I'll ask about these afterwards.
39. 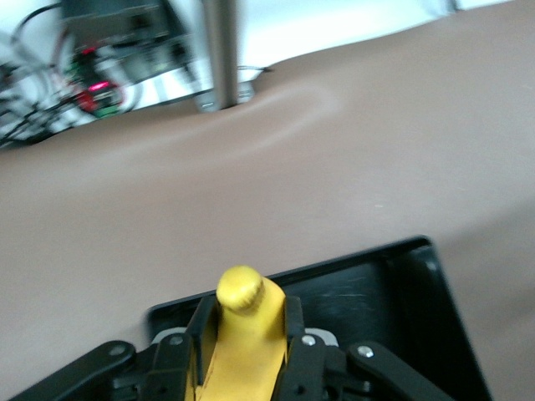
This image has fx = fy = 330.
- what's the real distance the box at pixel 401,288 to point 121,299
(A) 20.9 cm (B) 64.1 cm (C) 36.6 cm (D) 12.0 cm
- C
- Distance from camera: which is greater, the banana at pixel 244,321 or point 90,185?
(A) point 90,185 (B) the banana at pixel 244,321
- A
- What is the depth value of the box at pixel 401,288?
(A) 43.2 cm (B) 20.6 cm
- A
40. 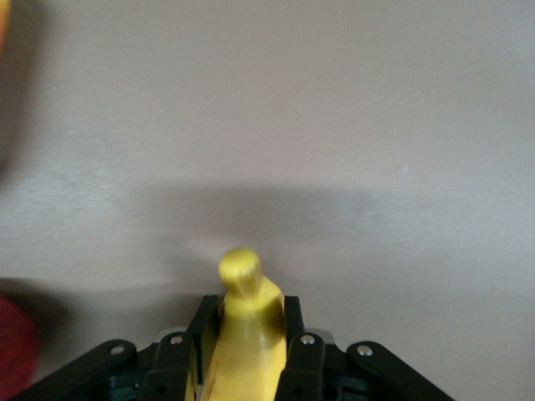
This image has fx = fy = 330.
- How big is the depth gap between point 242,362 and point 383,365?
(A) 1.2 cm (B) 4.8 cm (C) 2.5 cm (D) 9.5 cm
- B
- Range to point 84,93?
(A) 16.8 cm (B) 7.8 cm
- A
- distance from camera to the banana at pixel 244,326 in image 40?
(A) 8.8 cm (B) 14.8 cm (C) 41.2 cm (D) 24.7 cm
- B
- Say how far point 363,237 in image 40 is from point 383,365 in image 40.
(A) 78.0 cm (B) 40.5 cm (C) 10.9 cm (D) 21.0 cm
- C
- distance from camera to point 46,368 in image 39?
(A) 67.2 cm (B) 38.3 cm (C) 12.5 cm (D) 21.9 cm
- B
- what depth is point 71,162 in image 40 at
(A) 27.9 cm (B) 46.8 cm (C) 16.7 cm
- C
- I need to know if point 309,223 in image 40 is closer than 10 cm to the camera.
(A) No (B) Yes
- A
